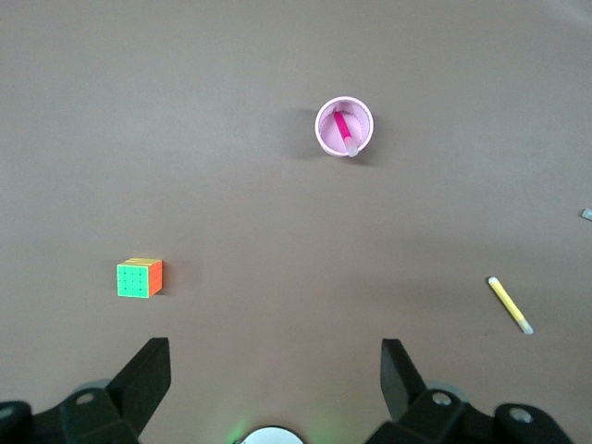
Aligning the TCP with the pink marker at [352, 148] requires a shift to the right.
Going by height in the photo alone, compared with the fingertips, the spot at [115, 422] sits lower.
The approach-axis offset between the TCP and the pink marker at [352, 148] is 40.6 centimeters.
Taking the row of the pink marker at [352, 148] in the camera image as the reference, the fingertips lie below it.
